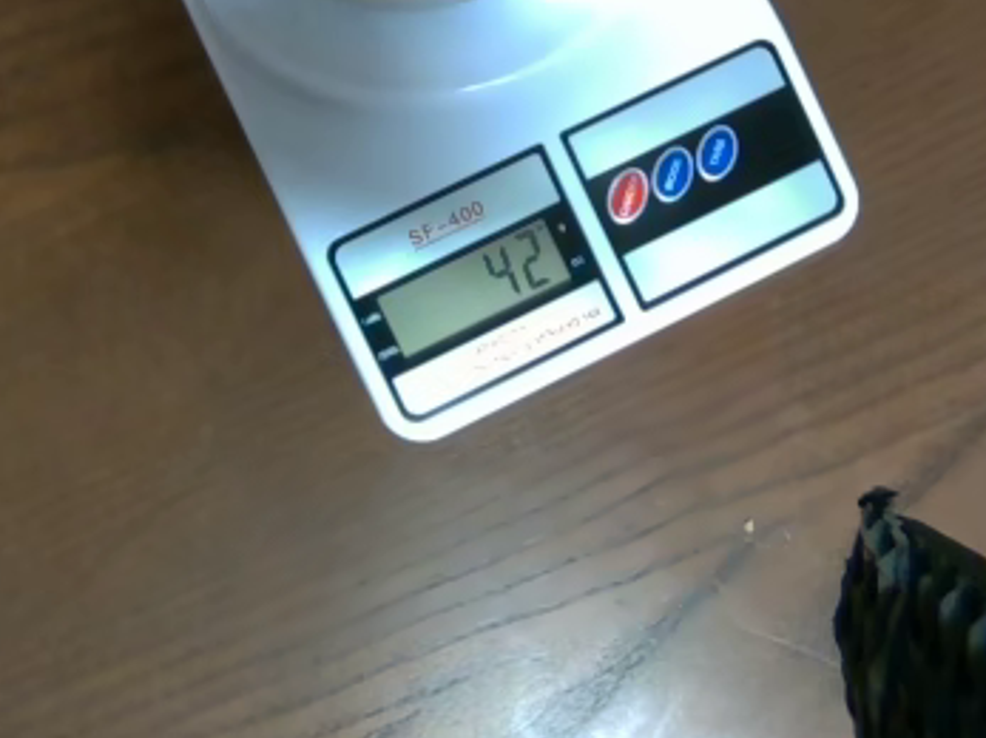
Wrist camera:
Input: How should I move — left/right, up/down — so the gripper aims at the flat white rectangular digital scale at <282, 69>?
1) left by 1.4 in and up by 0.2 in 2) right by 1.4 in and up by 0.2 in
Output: 1) left by 1.4 in and up by 0.2 in
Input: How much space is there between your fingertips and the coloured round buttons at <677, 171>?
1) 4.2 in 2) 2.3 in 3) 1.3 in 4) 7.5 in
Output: 4) 7.5 in
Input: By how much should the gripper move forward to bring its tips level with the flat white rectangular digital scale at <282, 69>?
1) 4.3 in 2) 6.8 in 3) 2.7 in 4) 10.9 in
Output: 2) 6.8 in
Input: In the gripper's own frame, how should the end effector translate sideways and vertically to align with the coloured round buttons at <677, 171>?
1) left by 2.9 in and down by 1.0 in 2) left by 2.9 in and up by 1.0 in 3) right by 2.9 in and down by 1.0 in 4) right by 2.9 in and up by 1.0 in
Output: 3) right by 2.9 in and down by 1.0 in
